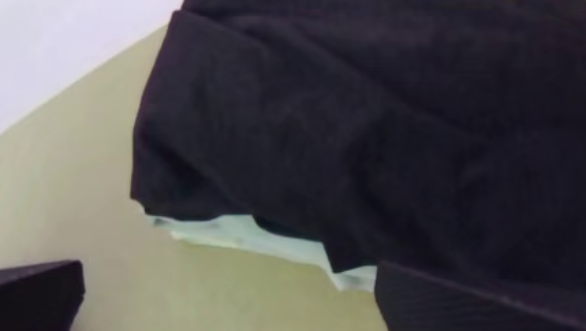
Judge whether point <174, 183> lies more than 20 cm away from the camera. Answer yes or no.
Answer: yes
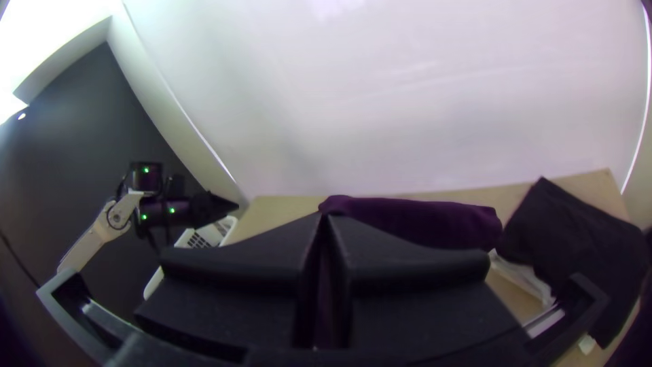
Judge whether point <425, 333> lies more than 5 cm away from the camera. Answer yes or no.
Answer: no
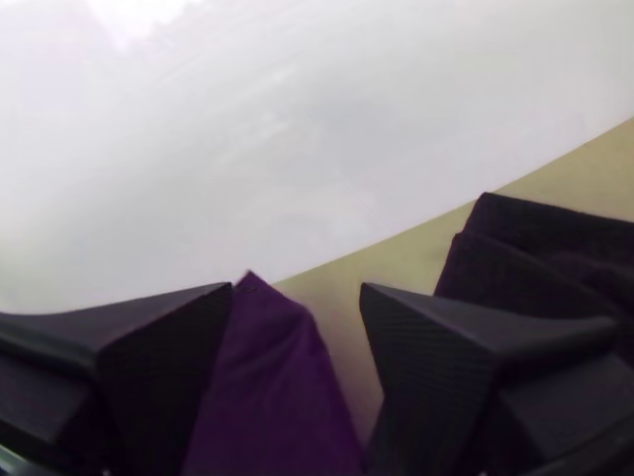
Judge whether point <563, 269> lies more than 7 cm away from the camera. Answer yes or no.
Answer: yes
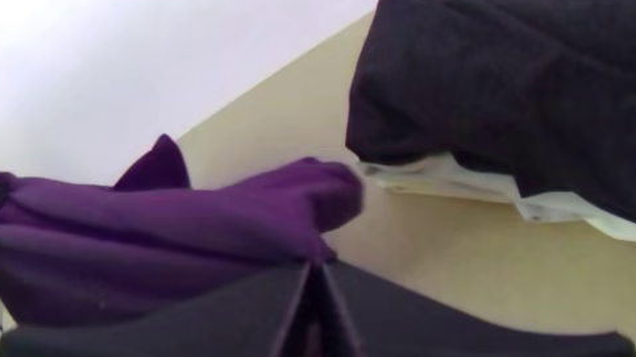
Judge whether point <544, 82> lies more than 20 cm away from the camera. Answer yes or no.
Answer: yes
